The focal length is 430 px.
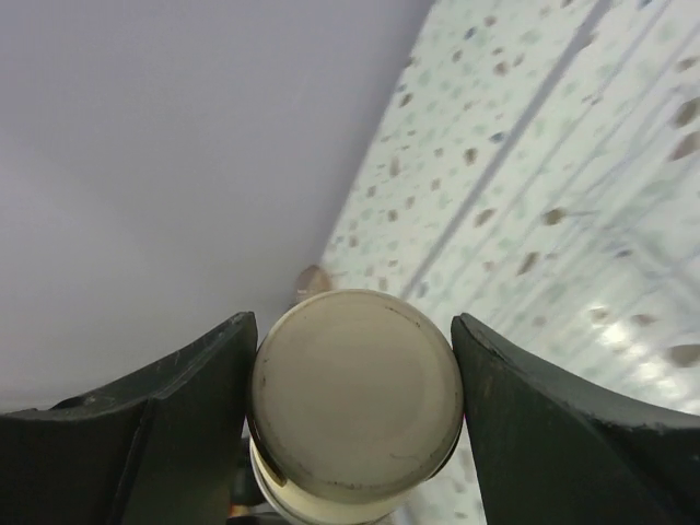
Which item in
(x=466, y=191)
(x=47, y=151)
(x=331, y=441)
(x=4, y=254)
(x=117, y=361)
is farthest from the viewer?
(x=117, y=361)

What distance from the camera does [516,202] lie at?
15.50 inches

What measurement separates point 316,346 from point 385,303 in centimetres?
2.6

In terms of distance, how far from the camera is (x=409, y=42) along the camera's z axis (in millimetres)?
586

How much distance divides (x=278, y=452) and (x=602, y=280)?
0.288m

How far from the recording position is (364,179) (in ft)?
2.153

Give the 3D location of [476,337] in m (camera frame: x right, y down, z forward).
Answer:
(0.033, 0.019, 0.119)

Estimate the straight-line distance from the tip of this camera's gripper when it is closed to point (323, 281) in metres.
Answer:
0.576

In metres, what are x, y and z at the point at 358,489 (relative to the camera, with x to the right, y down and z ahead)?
(0.000, 0.056, 0.109)

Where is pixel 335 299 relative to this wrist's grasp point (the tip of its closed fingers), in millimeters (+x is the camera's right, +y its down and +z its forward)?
(-6, -9, -14)

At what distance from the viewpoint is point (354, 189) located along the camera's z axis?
2.228 feet

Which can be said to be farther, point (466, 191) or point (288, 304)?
point (288, 304)

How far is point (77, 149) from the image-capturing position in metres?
0.553

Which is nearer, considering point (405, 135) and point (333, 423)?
point (333, 423)

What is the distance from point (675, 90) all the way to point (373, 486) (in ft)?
1.067

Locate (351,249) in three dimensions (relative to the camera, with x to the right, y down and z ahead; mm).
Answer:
(-11, -30, 667)

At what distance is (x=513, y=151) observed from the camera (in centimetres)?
40.5

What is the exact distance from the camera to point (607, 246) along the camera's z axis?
315mm

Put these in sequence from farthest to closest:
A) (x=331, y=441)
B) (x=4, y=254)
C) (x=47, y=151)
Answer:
1. (x=4, y=254)
2. (x=47, y=151)
3. (x=331, y=441)

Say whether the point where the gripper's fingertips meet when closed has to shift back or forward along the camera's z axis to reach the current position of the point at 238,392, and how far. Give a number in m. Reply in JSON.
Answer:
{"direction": "back", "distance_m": 0.029}

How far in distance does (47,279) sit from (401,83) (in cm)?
60.4

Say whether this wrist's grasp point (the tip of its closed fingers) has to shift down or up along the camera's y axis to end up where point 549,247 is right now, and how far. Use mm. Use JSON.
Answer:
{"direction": "up", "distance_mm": 36}

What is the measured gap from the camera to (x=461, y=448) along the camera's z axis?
419 mm

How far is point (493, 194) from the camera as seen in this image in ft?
1.379

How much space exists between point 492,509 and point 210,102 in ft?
1.938

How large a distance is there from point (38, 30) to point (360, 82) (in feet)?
1.259

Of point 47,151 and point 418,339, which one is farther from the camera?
point 47,151
